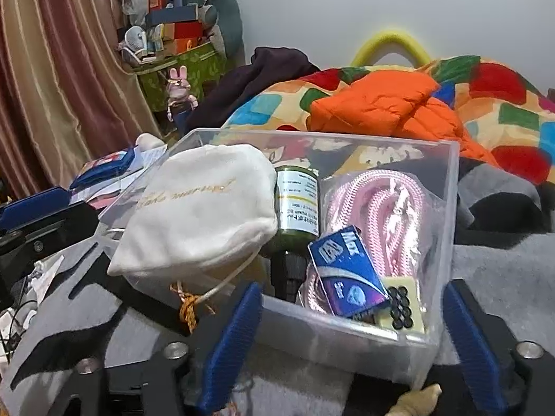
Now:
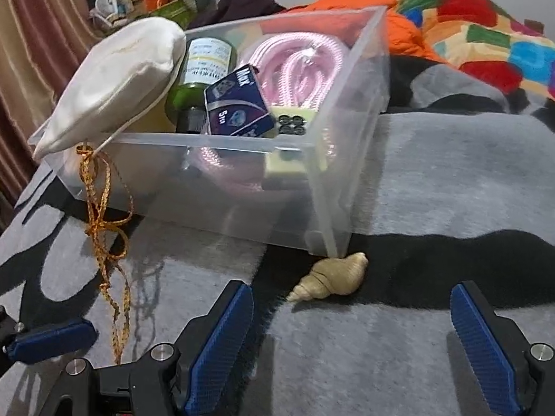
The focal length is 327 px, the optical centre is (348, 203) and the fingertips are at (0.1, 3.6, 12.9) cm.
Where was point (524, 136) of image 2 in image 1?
out of view
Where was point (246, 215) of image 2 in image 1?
[337, 349]
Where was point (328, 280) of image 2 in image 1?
[413, 409]
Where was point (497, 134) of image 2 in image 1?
[546, 272]
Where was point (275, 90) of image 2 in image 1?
[366, 236]
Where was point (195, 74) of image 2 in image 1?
[290, 218]
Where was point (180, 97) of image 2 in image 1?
[275, 241]
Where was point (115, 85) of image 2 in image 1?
[221, 243]
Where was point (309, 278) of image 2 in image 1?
[398, 408]
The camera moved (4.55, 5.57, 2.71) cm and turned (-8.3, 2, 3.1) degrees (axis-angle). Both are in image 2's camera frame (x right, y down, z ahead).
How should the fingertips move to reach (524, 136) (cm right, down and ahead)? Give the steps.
Same point in image 1: out of view, so can't triangulate
Depth ≈ 18.3 cm
Right of the camera ≈ 11.2 cm
Down from the camera ≈ -4.2 cm
From the fingertips = (right, down, depth) - fingertips = (11.2, -4.2, 18.3) - (0.1, 3.6, 12.9) = (11.1, -7.8, 5.4) cm
Between the fingers? no
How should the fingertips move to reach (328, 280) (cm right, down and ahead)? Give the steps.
Same point in image 1: (413, 409)
Lens distortion: too large to triangulate
Depth ≈ 14.2 cm
Right of the camera = (x - centre x) * depth / focal length = (328 - 348) * 14.2 / 327 = -0.9 cm
Down from the camera = (y - centre y) * depth / focal length = (280 - 203) * 14.2 / 327 = 3.3 cm
From the fingertips = (right, down, depth) - fingertips = (-0.9, 3.3, 14.2) - (0.1, 3.6, 12.9) = (-1.0, -0.3, 1.3) cm
Between the fingers? maybe
